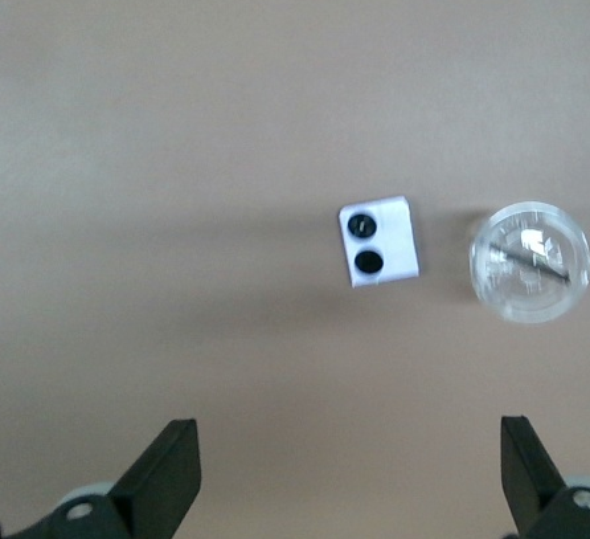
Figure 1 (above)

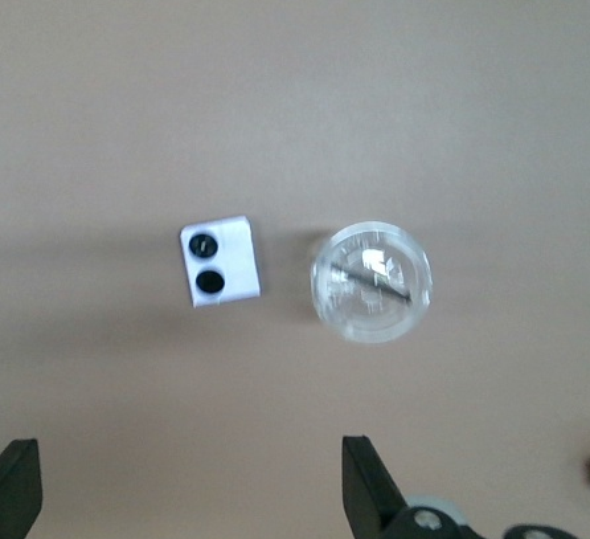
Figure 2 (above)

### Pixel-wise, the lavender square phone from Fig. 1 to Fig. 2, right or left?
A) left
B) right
A) left

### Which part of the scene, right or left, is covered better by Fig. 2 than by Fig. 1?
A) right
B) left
A) right

